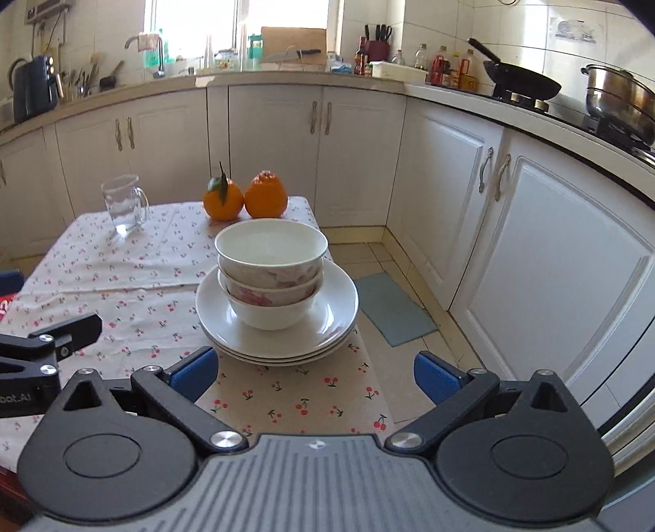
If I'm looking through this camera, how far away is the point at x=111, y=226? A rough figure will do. 53cm.
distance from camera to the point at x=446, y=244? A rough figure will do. 103cm.
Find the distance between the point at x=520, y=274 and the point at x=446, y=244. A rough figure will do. 36cm.
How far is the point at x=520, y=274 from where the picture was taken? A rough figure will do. 69cm.
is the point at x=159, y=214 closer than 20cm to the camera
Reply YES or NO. NO.
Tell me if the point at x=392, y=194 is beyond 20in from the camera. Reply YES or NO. YES.
